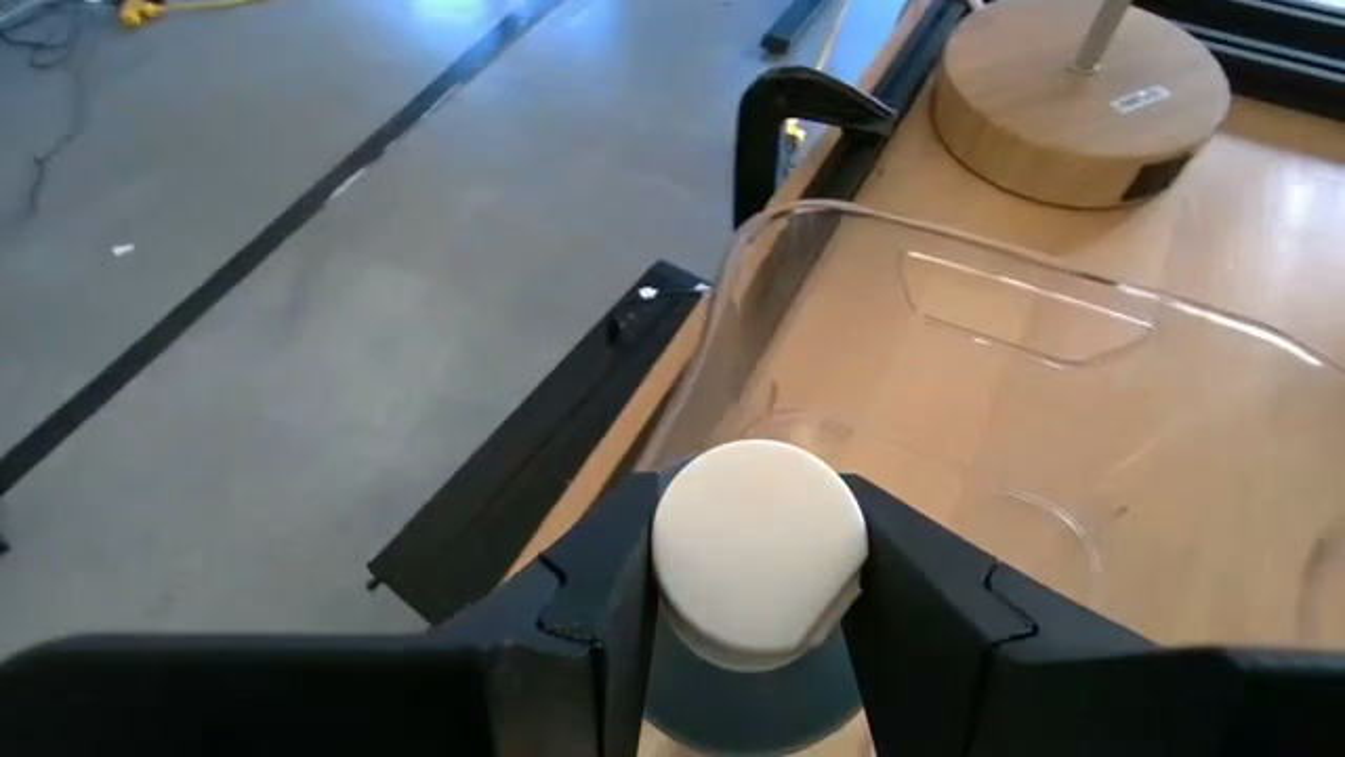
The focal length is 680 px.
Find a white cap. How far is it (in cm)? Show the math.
Location: (759, 518)
Edge pixels: (759, 440), (759, 669)
Span in the image = 669 - 440 = 229 px
True span: about 2.8 cm
Depth = focal length * true span / span in the image = 680 * 2.8 / 229 = 8.3 cm
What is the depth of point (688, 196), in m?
1.56
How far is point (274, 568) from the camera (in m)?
1.12
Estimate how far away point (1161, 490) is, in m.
0.27
